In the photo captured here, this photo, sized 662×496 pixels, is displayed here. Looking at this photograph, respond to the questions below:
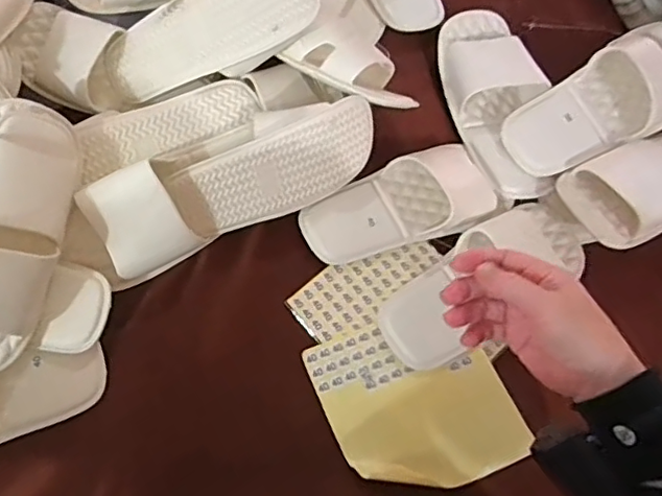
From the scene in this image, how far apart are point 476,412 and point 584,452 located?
160mm

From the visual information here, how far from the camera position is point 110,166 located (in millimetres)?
558

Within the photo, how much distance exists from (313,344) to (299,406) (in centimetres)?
5.9

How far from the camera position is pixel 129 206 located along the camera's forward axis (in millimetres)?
525

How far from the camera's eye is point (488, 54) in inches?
28.57

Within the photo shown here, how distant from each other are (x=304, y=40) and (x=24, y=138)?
0.30 meters

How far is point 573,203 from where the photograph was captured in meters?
0.66

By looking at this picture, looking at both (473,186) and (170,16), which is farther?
(473,186)

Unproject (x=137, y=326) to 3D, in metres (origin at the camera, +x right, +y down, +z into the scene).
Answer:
(-0.190, 0.075, 0.557)

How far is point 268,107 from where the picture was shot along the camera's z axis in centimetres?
61.5

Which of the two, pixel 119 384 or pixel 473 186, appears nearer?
pixel 119 384

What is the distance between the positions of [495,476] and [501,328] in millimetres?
148

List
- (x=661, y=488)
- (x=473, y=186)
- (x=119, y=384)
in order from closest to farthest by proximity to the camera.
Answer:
1. (x=661, y=488)
2. (x=119, y=384)
3. (x=473, y=186)

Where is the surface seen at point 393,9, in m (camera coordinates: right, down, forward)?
(0.073, -0.297, 0.728)

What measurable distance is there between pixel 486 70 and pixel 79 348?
545 mm

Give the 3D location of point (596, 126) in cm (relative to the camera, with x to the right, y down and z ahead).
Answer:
(28.5, -13.9, 70.2)

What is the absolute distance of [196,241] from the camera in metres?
0.56

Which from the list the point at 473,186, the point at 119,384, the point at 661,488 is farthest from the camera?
the point at 473,186

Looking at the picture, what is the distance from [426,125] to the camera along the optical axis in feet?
2.34

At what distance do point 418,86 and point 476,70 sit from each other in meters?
0.07

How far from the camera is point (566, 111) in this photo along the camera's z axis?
2.278ft

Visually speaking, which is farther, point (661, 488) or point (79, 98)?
point (79, 98)

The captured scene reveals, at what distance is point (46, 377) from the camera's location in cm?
52.0
